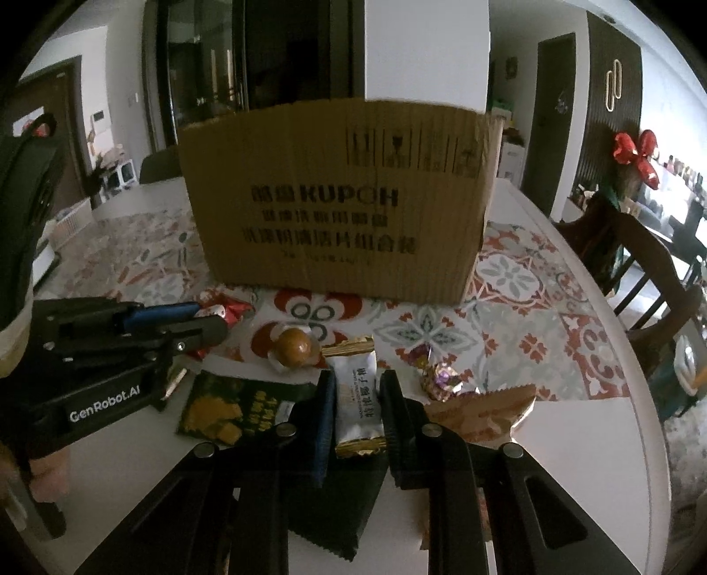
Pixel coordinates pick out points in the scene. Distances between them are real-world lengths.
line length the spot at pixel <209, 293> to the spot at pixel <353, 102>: 21.0cm
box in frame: Yep
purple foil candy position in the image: <444, 378>
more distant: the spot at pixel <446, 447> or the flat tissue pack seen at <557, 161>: No flat tissue pack visible
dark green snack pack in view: Yep
